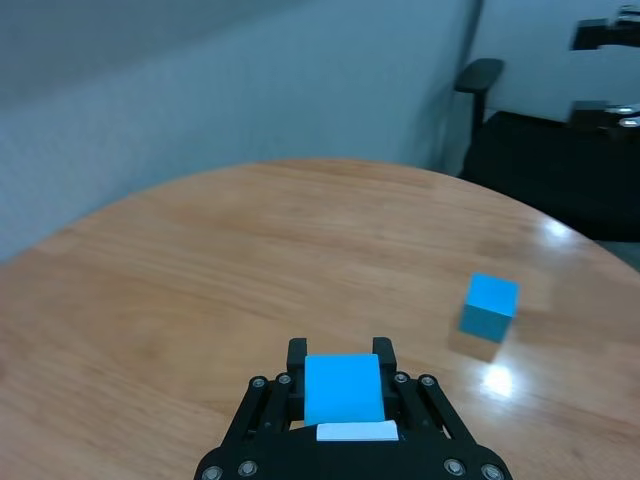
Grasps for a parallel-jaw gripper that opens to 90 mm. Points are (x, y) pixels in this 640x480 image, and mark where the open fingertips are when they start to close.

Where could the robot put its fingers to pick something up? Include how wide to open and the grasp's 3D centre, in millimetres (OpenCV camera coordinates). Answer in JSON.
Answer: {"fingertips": [[447, 303], [524, 326]], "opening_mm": 51, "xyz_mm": [117, 49, 270]}

